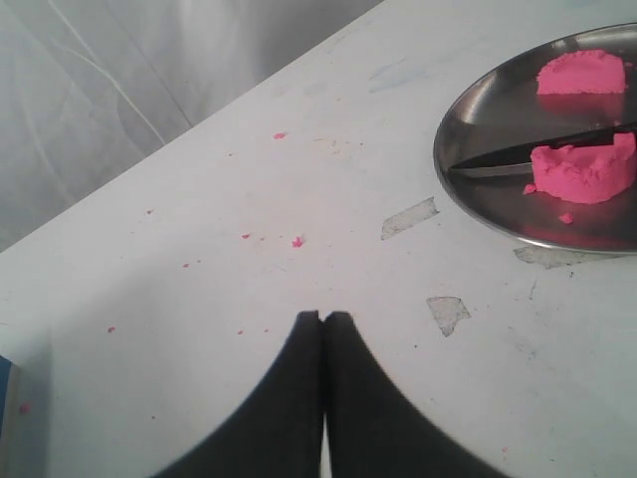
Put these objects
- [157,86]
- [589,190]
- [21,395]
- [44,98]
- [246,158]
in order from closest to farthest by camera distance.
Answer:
[589,190]
[21,395]
[246,158]
[44,98]
[157,86]

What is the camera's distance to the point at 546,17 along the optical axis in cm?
51.6

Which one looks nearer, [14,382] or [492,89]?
[14,382]

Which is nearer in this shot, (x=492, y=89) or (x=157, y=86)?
(x=492, y=89)

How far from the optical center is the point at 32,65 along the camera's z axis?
567 mm

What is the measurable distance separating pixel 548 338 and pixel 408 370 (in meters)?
0.080

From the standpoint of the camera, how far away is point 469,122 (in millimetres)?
434

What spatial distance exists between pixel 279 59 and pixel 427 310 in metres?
0.503

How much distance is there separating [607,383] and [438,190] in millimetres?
186

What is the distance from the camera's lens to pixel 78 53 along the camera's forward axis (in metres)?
0.584

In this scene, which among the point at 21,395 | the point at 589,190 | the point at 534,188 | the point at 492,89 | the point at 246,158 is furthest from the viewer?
the point at 246,158

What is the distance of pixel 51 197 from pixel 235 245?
35.0cm

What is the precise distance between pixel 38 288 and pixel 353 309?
1.141 feet

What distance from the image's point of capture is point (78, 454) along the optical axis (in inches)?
13.03

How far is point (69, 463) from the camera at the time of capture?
1.076 ft

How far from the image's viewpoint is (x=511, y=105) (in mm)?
432

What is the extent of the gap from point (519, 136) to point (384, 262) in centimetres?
15.7

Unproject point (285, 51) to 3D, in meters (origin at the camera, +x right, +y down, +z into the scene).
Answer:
(-0.046, -0.239, 0.709)

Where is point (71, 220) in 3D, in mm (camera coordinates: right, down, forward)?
(-291, 4, 585)

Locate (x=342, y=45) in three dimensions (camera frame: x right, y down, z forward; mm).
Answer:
(35, -232, 666)

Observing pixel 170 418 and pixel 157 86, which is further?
pixel 157 86

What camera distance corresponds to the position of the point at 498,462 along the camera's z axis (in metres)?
0.240

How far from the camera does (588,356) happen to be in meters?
0.262
